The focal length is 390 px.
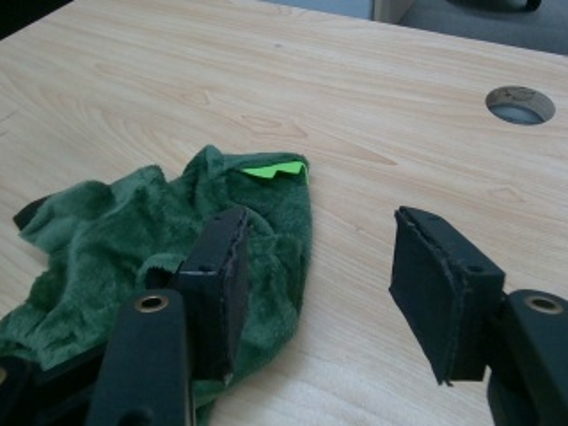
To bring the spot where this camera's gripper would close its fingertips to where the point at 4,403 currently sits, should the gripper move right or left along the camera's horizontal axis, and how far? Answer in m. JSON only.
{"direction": "left", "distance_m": 0.047}

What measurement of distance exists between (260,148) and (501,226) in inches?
6.84

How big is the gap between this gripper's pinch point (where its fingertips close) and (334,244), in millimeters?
127

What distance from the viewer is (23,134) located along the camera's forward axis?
1.117ft

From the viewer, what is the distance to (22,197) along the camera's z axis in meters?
0.290

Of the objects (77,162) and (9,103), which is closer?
(77,162)

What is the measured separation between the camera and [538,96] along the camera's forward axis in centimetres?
30.1

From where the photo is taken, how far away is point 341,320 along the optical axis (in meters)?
0.207

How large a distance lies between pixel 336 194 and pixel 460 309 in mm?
192

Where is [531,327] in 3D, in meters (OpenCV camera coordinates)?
(0.040, 0.018, 0.061)

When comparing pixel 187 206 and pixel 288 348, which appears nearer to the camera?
pixel 288 348

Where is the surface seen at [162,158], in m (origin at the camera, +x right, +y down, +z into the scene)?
(-0.094, -0.042, 0.301)

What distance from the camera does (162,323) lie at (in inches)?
2.52

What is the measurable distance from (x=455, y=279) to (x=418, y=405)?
0.133 meters

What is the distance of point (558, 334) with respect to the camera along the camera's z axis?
5.9 cm

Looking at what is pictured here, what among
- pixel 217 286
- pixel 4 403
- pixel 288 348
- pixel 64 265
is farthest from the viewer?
pixel 64 265

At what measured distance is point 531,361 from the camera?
56 millimetres

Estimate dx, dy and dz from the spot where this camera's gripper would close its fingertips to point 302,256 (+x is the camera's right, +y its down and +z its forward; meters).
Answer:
(0.000, 0.018, 0.106)

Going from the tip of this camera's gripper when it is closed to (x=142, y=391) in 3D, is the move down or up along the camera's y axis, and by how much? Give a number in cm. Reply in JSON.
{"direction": "down", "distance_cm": 1.7}

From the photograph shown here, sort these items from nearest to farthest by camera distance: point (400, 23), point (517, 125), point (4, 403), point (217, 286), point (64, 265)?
point (4, 403) < point (217, 286) < point (64, 265) < point (517, 125) < point (400, 23)

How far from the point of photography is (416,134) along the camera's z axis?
0.289 m

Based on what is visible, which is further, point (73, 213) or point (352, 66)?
point (352, 66)

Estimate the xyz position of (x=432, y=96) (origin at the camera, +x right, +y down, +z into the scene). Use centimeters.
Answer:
(12.2, -9.5, 31.4)

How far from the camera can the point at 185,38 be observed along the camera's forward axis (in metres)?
0.417

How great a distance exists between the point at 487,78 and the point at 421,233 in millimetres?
296

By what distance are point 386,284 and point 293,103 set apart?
179 mm

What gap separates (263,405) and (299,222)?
100mm
